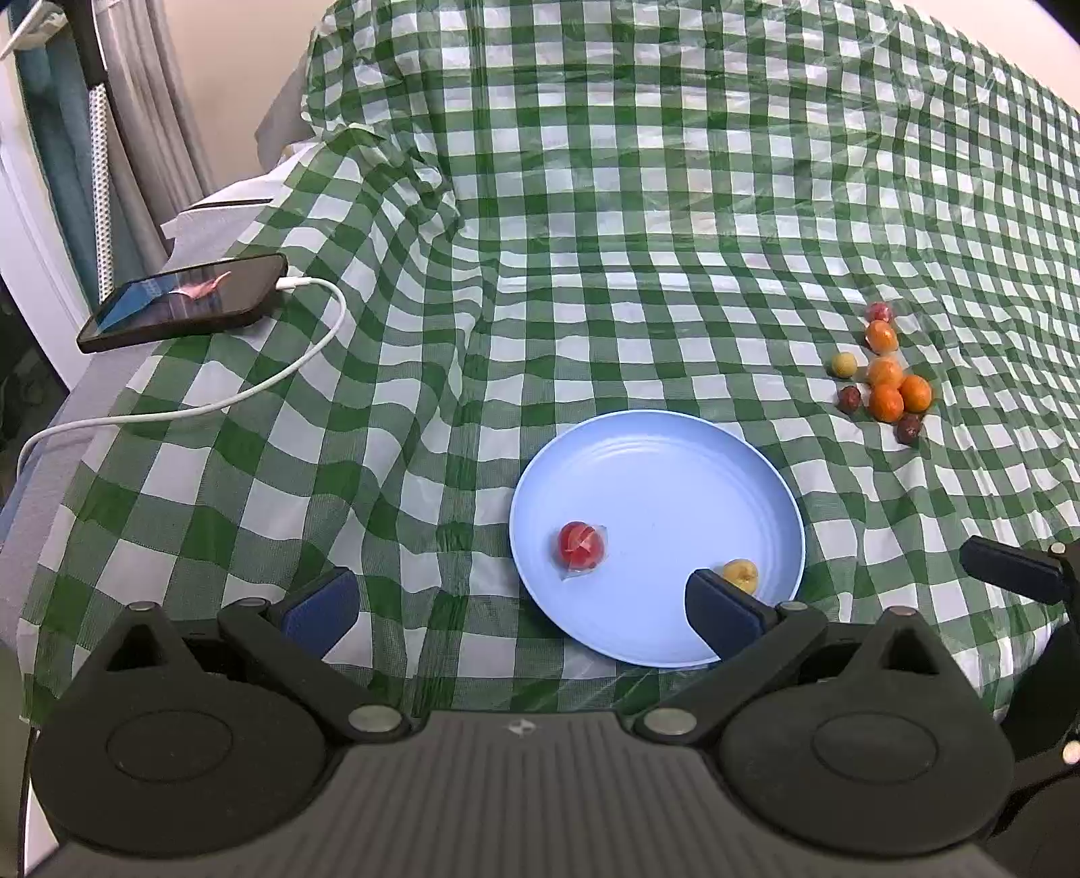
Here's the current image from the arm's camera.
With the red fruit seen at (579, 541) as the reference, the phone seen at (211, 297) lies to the left in the picture.
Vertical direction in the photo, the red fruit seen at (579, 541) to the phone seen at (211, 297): up.
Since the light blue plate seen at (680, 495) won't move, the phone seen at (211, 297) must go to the right in the image to meet it.
